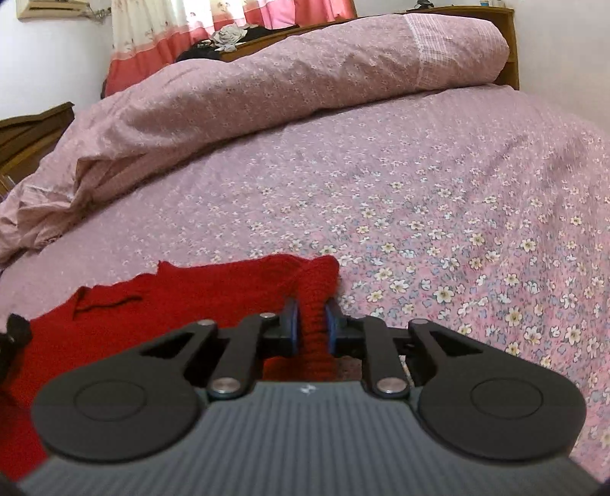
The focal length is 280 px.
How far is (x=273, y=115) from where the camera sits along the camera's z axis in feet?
1.606

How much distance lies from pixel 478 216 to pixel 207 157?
0.467 metres

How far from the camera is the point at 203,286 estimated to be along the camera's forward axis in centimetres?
18.7

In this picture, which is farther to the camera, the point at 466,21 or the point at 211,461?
the point at 466,21

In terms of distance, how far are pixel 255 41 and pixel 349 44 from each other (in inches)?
67.89

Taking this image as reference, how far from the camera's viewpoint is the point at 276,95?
462 mm

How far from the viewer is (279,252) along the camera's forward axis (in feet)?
0.749

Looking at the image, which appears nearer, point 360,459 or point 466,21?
point 360,459

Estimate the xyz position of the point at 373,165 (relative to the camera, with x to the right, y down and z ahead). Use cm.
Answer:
(7.1, -7.8, 30.0)

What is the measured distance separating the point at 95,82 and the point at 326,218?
2.725m

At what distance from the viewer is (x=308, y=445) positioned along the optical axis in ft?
0.131

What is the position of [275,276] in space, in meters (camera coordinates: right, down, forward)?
(-0.020, 0.024, 0.168)

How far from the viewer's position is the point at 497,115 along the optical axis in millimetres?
338

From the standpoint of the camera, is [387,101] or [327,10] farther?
[327,10]

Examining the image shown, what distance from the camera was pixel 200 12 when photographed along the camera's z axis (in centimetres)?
181.5

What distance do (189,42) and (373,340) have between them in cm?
273.7

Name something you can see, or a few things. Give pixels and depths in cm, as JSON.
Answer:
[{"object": "rolled pink duvet", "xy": [286, 76], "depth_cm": 45.0}]

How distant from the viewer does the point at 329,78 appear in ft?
1.494
